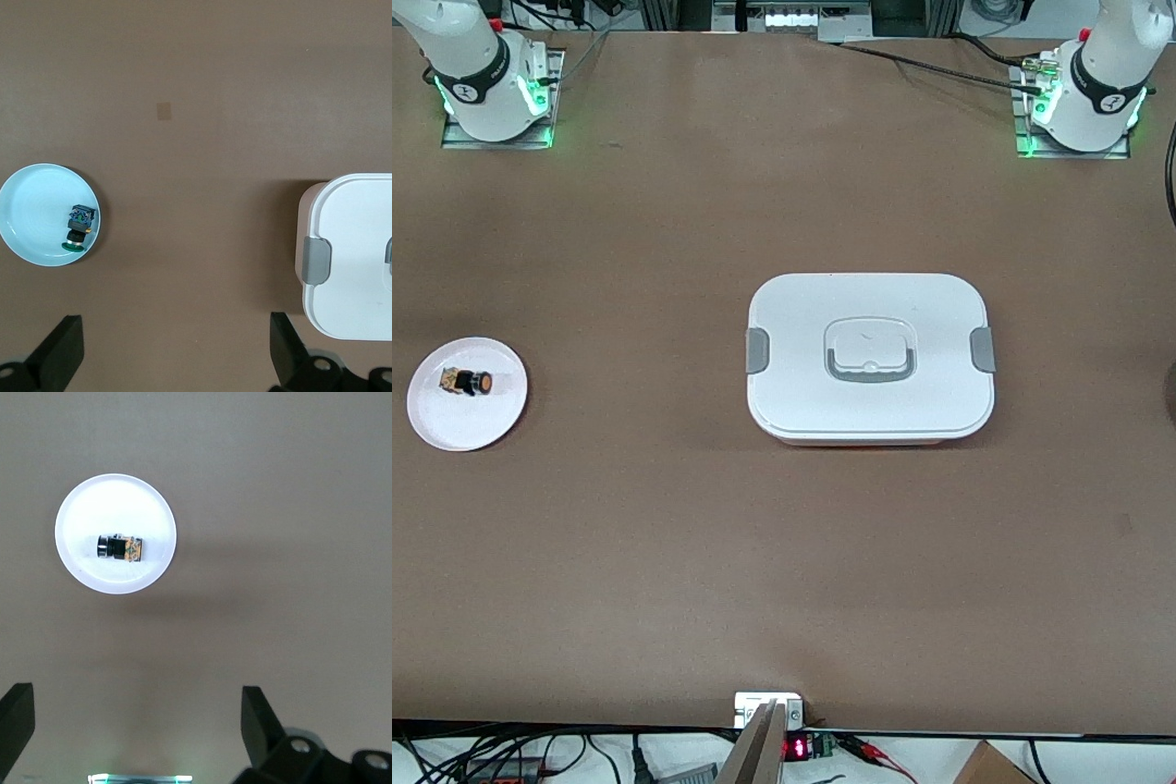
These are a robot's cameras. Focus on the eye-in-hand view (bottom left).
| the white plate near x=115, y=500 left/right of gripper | Left |
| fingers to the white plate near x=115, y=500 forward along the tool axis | 39.7 centimetres |
